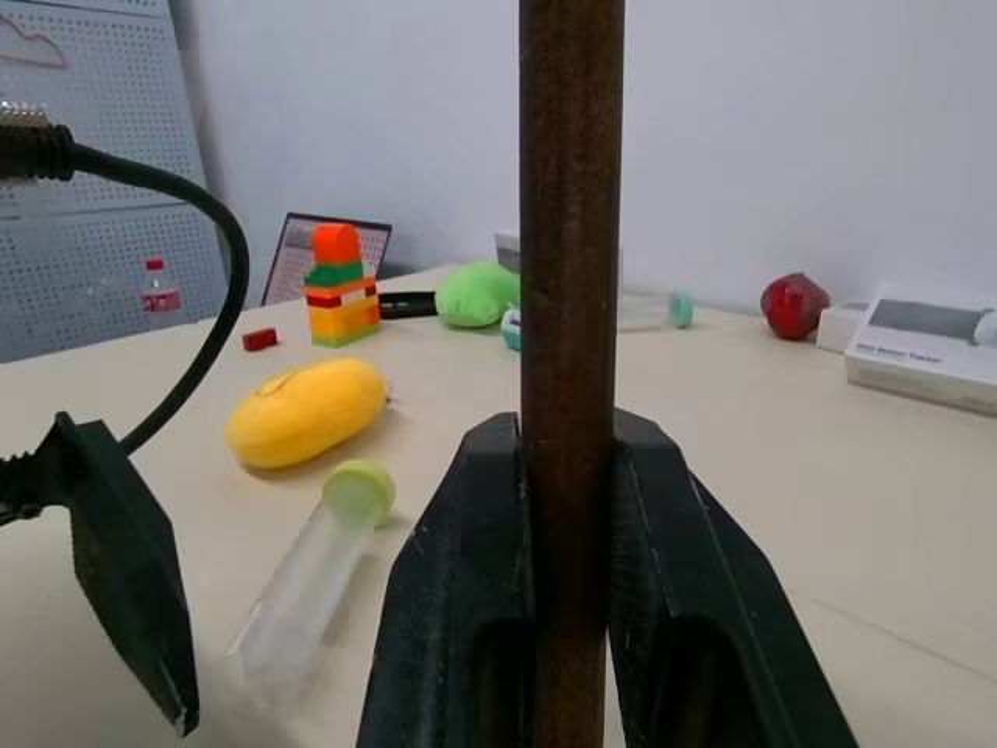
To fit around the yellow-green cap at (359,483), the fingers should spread 1.4 inches.
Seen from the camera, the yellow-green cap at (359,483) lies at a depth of 12.2 inches.
